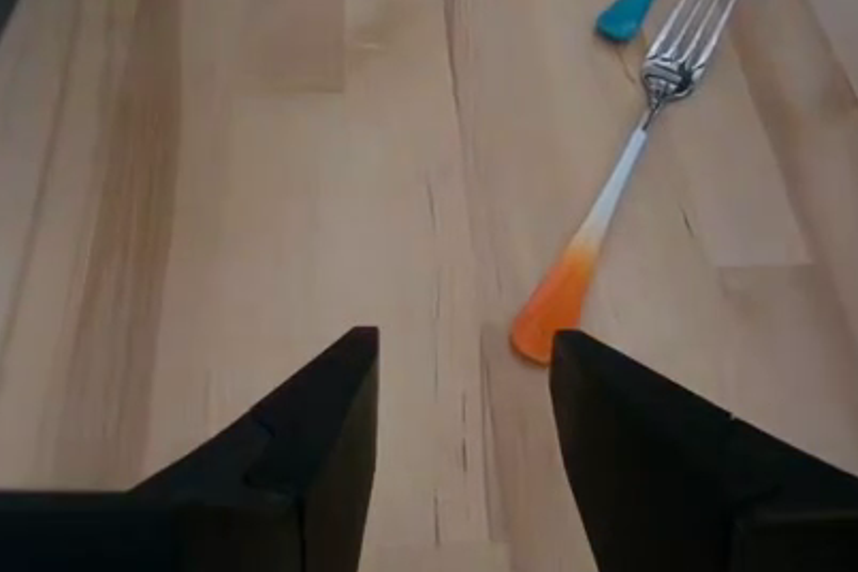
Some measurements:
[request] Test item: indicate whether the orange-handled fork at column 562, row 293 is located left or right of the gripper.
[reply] I'm going with right.
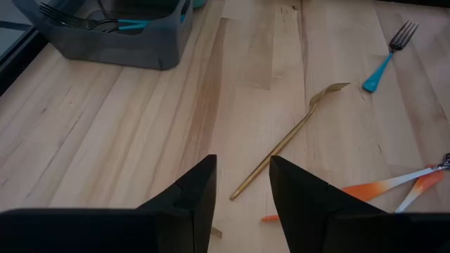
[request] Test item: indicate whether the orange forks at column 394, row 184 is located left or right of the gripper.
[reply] I'm going with right.
